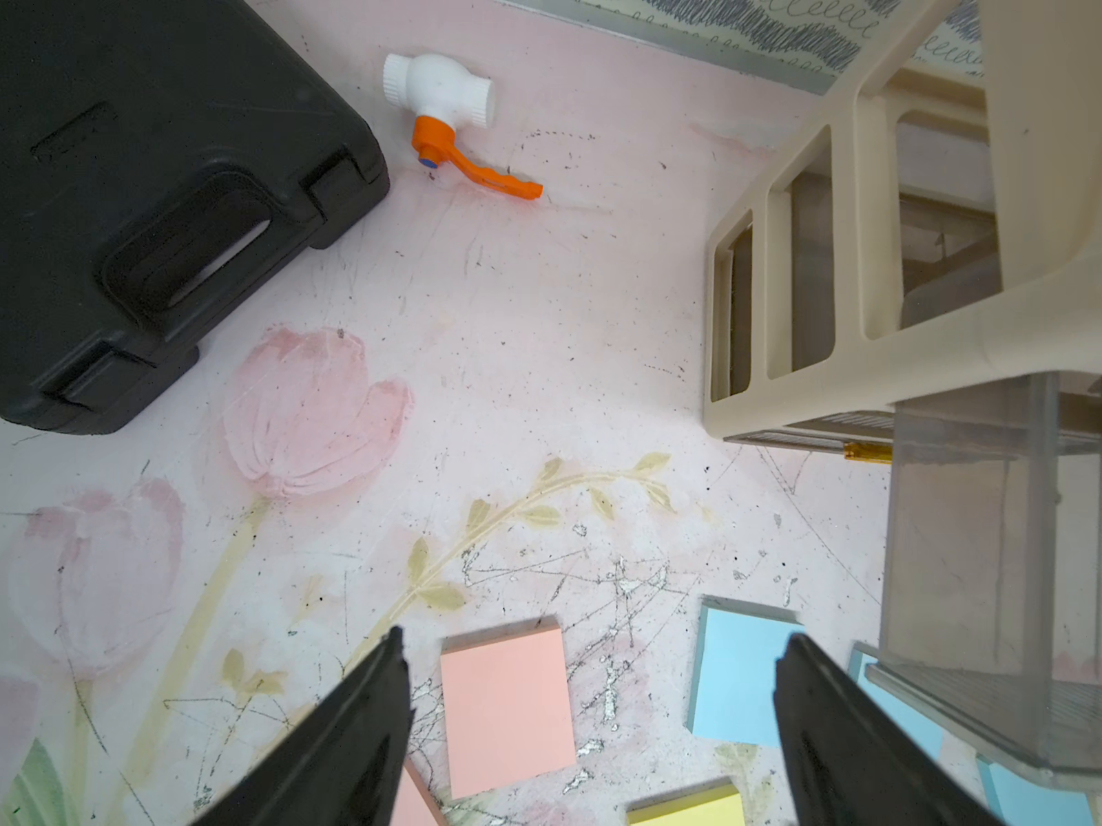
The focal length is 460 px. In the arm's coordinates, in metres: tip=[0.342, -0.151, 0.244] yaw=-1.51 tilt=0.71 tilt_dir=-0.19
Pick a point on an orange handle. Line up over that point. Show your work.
Orange handle: at (435, 135)
Where the gripper would land: (525, 557)
Error right in the image ~ -0.072 m
Error up in the image ~ 0.267 m
Image right, in the arm's axes = (cos(yaw), sin(yaw)) = (cos(-1.51), sin(-1.51)) = (0.061, -0.998)
Image up, in the arm's axes = (-sin(yaw), cos(yaw)) = (0.998, 0.061)
Move = error right * image right + error up * image up = -0.072 * (0.061, -0.998) + 0.267 * (0.998, 0.061) = (0.262, 0.088) m
New position = tip + move = (0.342, -0.151) + (0.262, 0.088) = (0.604, -0.063) m
Length of the move = sqrt(0.262**2 + 0.088**2) = 0.276 m
Already lined up (within 0.02 m)? 0.276 >= 0.02, so no
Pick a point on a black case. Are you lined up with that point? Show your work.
Black case: at (142, 127)
Where the gripper would land: (525, 557)
Error right in the image ~ -0.216 m
Error up in the image ~ 0.218 m
Image right, in the arm's axes = (cos(yaw), sin(yaw)) = (cos(-1.51), sin(-1.51)) = (0.061, -0.998)
Image up, in the arm's axes = (-sin(yaw), cos(yaw)) = (0.998, 0.061)
Move = error right * image right + error up * image up = -0.216 * (0.061, -0.998) + 0.218 * (0.998, 0.061) = (0.204, 0.229) m
New position = tip + move = (0.342, -0.151) + (0.204, 0.229) = (0.546, 0.078) m
Length of the move = sqrt(0.204**2 + 0.229**2) = 0.307 m
Lined up (within 0.02 m)? 0.307 >= 0.02, so no
